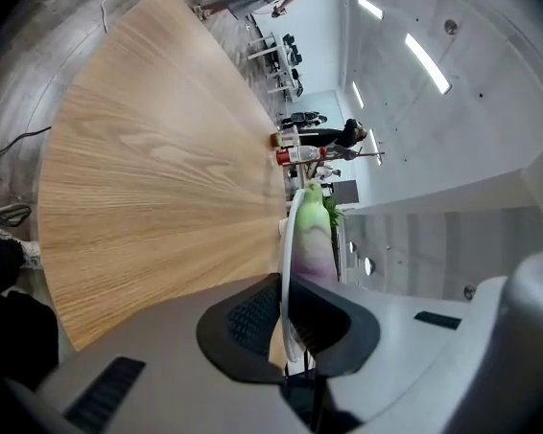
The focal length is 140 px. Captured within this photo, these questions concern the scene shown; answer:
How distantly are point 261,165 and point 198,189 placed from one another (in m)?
0.298

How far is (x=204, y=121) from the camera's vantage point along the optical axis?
0.224 meters

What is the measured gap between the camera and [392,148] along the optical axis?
3.388 meters

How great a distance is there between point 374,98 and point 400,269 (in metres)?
5.980

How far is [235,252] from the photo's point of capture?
307mm

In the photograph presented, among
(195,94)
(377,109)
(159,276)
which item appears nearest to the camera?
(159,276)

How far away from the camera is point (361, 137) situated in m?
1.640

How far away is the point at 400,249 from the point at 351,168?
10.681ft

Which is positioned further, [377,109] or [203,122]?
[377,109]

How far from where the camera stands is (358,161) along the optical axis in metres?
4.482

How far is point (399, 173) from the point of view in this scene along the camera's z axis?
3.348 meters

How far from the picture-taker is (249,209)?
0.381 meters

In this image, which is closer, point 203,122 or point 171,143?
point 171,143

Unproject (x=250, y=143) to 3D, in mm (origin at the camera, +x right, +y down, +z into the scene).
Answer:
(-65, -222, 405)

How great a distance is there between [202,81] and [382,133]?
5.949 metres

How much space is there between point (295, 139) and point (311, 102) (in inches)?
243.84

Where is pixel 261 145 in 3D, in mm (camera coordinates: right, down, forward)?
(-39, -256, 480)

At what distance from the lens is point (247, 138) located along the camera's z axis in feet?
1.244

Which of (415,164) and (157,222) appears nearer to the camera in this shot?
(157,222)

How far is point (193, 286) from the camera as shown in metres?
0.194

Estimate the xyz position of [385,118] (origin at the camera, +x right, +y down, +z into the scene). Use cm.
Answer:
(368.0, -319.8, 328.6)

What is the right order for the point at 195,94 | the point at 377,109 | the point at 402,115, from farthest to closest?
the point at 377,109 → the point at 402,115 → the point at 195,94

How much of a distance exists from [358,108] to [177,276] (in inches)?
262.83
